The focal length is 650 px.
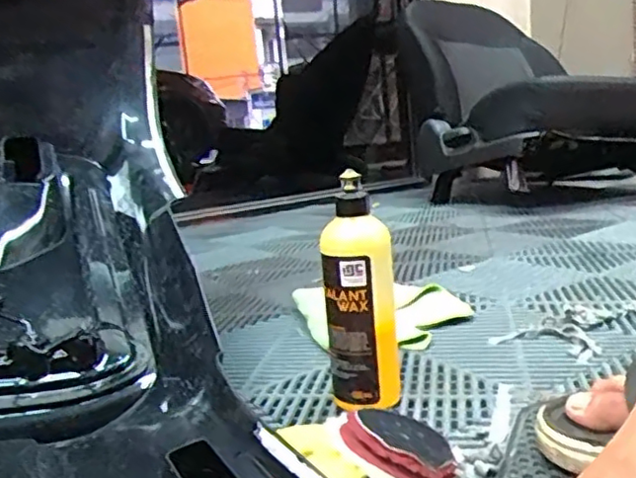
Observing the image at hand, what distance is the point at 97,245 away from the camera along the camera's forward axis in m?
0.78

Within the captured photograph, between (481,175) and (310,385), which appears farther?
(481,175)

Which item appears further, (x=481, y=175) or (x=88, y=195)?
(x=481, y=175)

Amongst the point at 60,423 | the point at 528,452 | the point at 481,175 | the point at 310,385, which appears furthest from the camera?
the point at 481,175

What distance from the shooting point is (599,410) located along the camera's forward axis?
18.33 inches

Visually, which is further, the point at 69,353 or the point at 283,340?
the point at 283,340

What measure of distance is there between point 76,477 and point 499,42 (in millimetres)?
1860

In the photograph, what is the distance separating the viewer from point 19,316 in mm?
601

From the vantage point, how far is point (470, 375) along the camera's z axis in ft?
2.12

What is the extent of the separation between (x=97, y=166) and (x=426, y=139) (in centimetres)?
104.2

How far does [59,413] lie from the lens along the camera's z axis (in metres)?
0.56

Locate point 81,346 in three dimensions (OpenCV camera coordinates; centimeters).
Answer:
(-21.7, 9.8, 59.4)

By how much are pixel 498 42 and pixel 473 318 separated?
1.41m

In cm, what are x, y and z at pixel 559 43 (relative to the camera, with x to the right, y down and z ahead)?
(82.8, -66.9, 225.7)

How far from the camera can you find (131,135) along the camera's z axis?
2.924 feet

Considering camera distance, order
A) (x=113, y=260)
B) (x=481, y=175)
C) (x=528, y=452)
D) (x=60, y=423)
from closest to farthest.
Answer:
(x=528, y=452), (x=60, y=423), (x=113, y=260), (x=481, y=175)

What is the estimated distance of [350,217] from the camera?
0.57 m

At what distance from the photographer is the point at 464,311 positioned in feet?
2.71

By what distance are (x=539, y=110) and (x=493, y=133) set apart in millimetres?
115

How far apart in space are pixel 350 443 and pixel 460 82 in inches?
63.23

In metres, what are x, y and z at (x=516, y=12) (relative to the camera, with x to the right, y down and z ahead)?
(0.698, -0.794, 2.307)

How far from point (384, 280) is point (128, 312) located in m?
0.28

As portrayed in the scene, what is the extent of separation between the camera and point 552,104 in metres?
1.53
